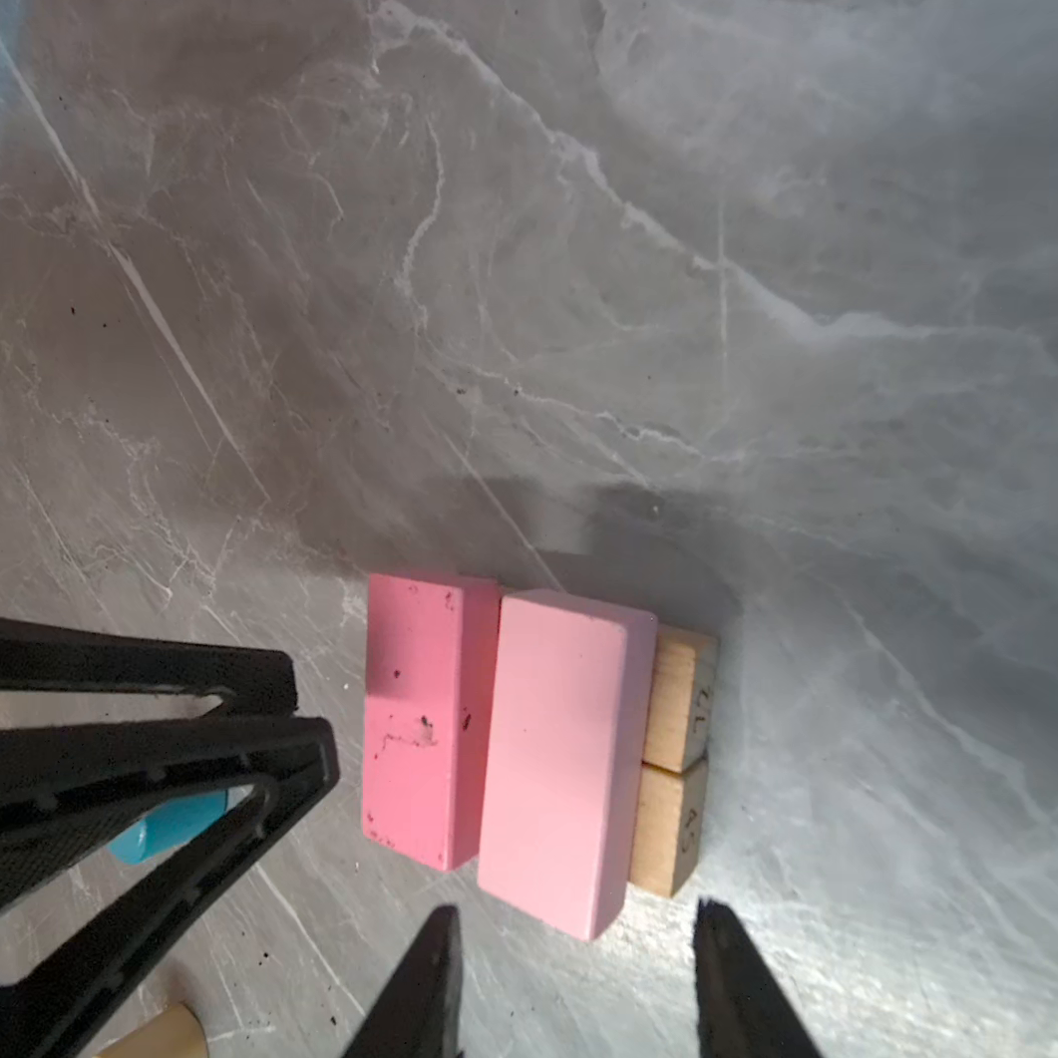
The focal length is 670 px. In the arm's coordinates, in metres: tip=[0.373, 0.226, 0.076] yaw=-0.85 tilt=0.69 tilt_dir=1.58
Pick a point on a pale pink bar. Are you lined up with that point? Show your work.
Pale pink bar: at (572, 647)
Going straight down, the gripper lands at: (713, 802)
Offset right in the image ≈ -0.018 m
Offset up in the image ≈ 0.034 m
Image right, in the arm's axes = (cos(yaw), sin(yaw)) = (cos(-0.85), sin(-0.85)) = (0.660, -0.751)
Image up, in the arm's axes = (-sin(yaw), cos(yaw)) = (0.751, 0.660)
Move = offset right * image right + offset up * image up = -0.018 * (0.660, -0.751) + 0.034 * (0.751, 0.660) = (0.014, 0.036) m
New position = tip + move = (0.373, 0.226) + (0.014, 0.036) = (0.387, 0.262) m
Distance to move = sqrt(0.014^2 + 0.036^2) = 0.039 m
Lined up (within 0.02 m)? 0.039 >= 0.02, so no
